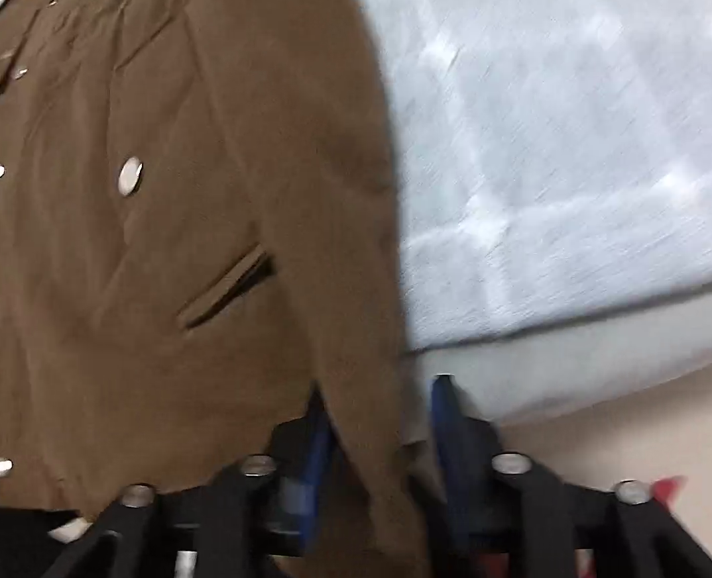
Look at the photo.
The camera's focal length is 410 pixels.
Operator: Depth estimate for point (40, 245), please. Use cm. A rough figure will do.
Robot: About 19 centimetres.
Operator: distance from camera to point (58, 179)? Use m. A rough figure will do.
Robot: 0.20 metres from the camera.
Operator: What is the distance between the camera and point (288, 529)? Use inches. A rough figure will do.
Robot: About 3 inches.
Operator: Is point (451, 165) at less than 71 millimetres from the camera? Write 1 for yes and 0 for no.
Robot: 0
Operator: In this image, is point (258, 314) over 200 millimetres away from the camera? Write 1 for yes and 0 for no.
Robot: 0
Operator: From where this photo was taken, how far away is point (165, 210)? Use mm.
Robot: Estimated at 156 millimetres.
